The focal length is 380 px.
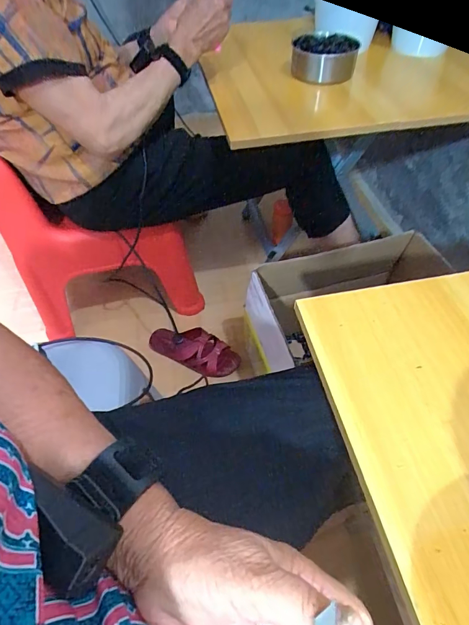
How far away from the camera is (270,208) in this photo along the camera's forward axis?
1.27 meters

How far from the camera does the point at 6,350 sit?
26.3 centimetres

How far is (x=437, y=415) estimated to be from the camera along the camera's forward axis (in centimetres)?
33.0

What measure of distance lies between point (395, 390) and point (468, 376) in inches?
2.78

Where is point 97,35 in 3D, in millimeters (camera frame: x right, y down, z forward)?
(-214, -431, 594)

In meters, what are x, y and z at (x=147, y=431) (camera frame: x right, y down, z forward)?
(-0.076, 0.104, 0.334)

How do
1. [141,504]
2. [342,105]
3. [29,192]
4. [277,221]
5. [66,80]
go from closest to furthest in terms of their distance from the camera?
[141,504]
[66,80]
[29,192]
[342,105]
[277,221]

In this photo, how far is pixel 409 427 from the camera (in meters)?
0.32

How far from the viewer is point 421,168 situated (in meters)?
1.10

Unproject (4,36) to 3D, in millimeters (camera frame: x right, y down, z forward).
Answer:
(-275, -331, 457)

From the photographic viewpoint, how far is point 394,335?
381 mm

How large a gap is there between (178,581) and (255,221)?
1235 millimetres

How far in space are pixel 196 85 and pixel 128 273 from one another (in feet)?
2.90

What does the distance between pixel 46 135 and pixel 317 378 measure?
563mm

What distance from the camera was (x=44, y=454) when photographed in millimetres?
225

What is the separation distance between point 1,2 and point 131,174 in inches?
12.32

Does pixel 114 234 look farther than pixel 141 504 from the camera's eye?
Yes

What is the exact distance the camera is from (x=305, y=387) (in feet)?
1.16

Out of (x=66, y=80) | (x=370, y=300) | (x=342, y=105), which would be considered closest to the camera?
(x=370, y=300)

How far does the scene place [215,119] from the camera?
64.85 inches

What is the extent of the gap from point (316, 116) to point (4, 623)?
94.9 cm

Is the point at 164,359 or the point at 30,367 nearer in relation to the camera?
the point at 30,367

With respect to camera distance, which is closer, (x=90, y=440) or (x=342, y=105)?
(x=90, y=440)
